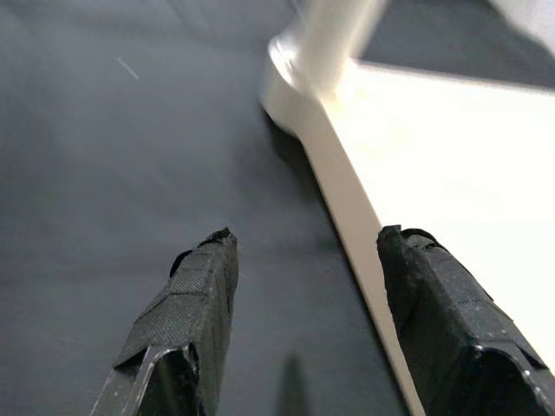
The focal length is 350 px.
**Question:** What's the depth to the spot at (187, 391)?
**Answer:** 6.1 centimeters

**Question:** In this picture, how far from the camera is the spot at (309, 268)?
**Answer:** 15.9 centimeters

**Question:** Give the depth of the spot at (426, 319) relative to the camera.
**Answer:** 7.1 centimeters

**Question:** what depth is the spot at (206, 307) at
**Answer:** 6.8 centimeters

